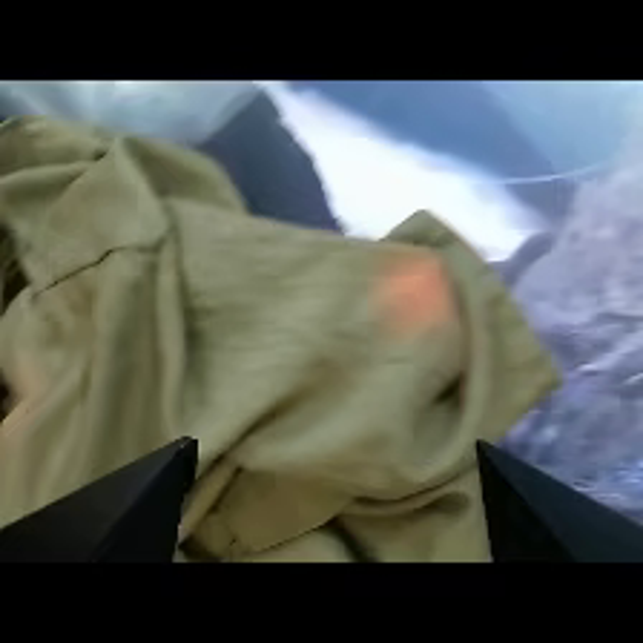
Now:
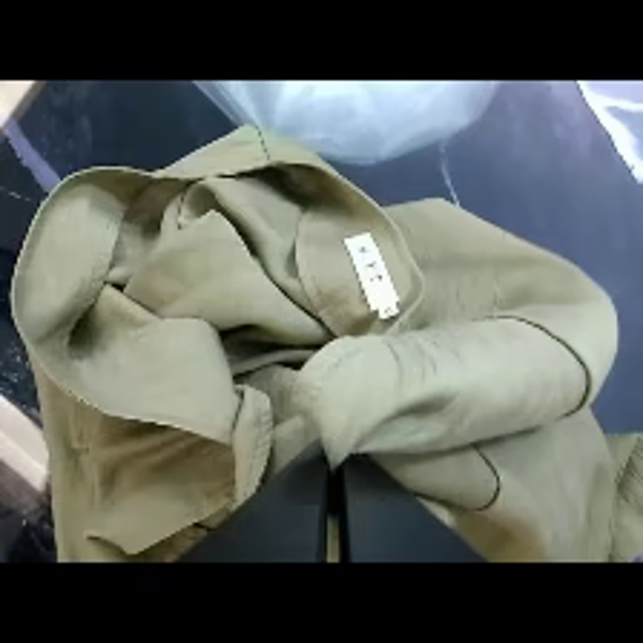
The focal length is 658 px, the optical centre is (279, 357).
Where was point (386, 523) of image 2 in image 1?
on the gripper
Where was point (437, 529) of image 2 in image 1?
on the gripper
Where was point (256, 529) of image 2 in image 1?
on the gripper
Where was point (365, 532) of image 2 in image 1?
on the gripper
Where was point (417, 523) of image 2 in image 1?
on the gripper
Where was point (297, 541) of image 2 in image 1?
on the gripper
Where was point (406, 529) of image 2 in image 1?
on the gripper
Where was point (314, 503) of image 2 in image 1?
on the gripper
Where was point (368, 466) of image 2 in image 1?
on the gripper
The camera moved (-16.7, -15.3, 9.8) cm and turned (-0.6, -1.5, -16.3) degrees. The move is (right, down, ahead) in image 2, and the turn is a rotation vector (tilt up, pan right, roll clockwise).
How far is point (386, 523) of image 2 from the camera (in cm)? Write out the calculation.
In image 1: it moves with the camera, so can't triangulate
Depth ≈ 11.6 cm
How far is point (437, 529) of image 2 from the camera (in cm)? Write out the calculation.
In image 1: it moves with the camera, so can't triangulate
Depth ≈ 11.4 cm
